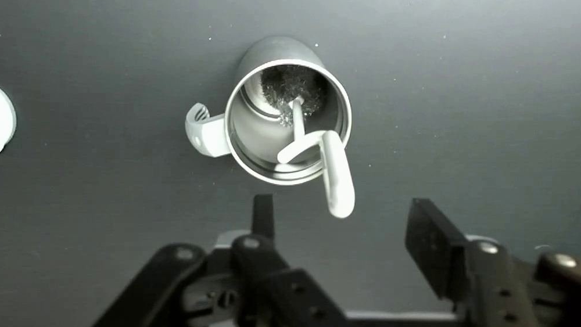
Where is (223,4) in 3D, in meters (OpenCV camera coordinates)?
(-0.075, -0.176, 0.473)

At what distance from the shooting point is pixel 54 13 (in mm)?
465

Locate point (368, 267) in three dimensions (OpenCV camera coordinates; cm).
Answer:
(10.6, 14.4, 59.2)

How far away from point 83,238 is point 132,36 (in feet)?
0.90

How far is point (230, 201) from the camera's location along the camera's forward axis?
0.55 m

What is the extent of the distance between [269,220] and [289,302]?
0.178 ft

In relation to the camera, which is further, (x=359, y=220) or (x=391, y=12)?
(x=359, y=220)

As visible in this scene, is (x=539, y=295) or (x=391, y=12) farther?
(x=391, y=12)

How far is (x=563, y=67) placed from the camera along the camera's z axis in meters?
0.52

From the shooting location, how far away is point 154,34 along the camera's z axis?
0.48 metres

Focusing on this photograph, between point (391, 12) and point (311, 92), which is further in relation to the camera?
point (391, 12)

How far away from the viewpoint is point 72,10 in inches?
18.30

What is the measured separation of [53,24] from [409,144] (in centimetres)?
44.0

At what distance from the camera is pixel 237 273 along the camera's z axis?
0.11 metres

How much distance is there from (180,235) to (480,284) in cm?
50.4

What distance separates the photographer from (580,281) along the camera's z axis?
11.2 cm

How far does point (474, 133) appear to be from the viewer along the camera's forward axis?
53.8 centimetres

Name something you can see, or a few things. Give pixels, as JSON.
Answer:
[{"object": "brush", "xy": [298, 121]}]
